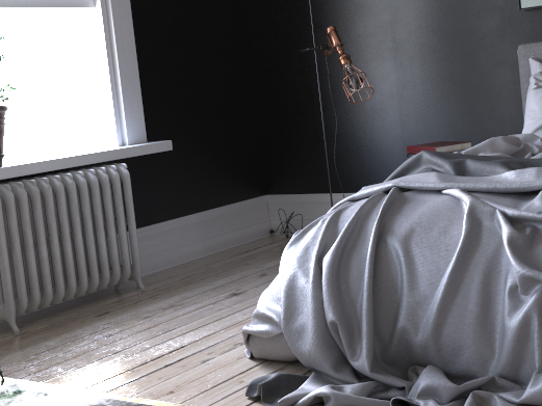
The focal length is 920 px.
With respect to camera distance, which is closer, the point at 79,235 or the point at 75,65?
the point at 79,235

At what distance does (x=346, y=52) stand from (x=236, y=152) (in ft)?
3.88

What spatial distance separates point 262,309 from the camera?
3.93 metres

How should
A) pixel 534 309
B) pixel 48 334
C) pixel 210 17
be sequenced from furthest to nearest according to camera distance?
1. pixel 210 17
2. pixel 48 334
3. pixel 534 309

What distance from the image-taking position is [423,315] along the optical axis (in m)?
3.46

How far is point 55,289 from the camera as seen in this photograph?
543 centimetres

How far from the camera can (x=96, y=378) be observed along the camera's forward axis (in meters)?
4.16

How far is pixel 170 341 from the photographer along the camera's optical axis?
183 inches

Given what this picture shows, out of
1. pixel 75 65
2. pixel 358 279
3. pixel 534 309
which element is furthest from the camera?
pixel 75 65

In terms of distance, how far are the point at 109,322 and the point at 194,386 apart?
1432 mm

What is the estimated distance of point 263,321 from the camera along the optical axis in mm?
3960

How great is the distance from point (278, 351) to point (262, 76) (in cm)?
379

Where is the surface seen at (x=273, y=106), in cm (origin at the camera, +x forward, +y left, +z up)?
(735, -2, 77)

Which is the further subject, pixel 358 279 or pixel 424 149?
pixel 424 149

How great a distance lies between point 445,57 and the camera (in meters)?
6.36

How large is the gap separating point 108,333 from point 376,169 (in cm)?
270

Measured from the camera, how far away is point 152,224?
6.53 meters

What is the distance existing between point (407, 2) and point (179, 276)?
250 centimetres

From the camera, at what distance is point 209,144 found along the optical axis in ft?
23.0

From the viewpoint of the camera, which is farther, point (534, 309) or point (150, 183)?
point (150, 183)

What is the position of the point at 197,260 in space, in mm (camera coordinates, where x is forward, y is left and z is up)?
(6790, 535, -413)

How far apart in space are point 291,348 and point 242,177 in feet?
12.2

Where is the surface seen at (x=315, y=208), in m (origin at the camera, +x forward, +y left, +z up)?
(7.24, -0.35, -0.04)
